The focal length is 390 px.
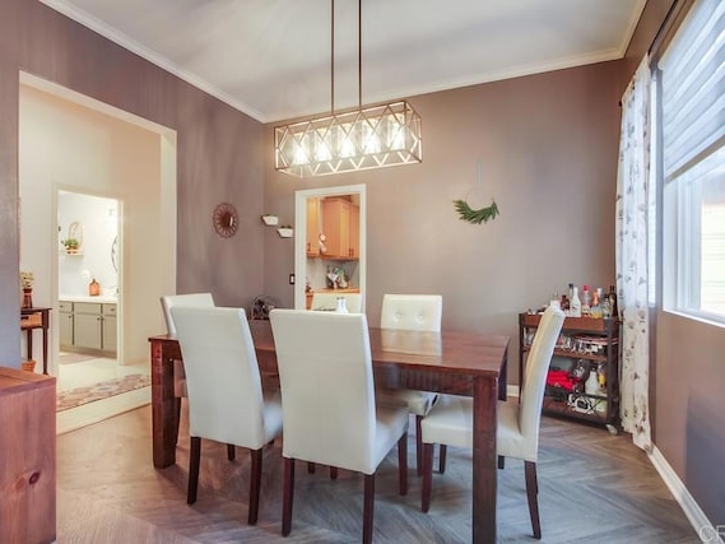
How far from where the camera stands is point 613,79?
315 cm

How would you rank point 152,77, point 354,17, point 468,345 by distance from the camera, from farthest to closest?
1. point 152,77
2. point 354,17
3. point 468,345

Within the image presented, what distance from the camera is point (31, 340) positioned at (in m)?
3.92

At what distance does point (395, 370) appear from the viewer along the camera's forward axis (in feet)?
5.65

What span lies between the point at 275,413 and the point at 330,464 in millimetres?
458

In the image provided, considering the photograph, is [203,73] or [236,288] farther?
[236,288]

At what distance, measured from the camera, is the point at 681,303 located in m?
2.15

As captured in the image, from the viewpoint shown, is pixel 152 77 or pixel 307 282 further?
pixel 307 282

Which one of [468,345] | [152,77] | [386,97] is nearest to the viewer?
[468,345]

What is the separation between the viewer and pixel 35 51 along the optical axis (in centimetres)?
254

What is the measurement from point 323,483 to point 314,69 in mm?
3327

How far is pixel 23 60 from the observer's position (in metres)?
2.49

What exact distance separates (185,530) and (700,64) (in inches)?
127

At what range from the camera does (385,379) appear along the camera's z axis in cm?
175

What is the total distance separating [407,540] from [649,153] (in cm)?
249

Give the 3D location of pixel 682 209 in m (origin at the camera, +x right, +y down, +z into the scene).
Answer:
(1.82, -0.35, 2.16)

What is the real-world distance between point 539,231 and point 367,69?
2.12m

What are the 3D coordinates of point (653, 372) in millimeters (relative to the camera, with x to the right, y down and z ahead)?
(1787, 619, 2343)

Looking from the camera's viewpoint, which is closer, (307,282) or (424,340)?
(424,340)

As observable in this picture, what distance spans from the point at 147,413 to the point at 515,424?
9.57 ft

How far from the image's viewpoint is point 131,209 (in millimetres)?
4751

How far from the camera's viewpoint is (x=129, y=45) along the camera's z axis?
3085 millimetres

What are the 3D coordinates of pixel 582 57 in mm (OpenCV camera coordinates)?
(1843, -1787, 3199)
